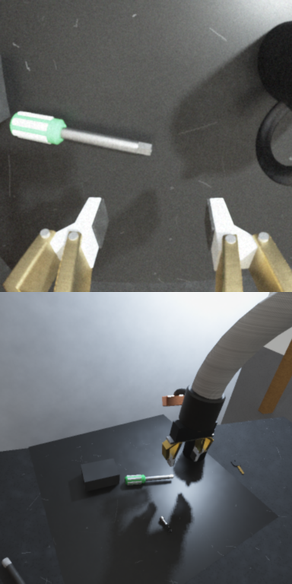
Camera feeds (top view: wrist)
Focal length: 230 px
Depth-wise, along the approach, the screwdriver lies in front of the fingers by 0.055 m.
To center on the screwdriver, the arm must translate left.
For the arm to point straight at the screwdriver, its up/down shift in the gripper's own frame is 0.022 m up.
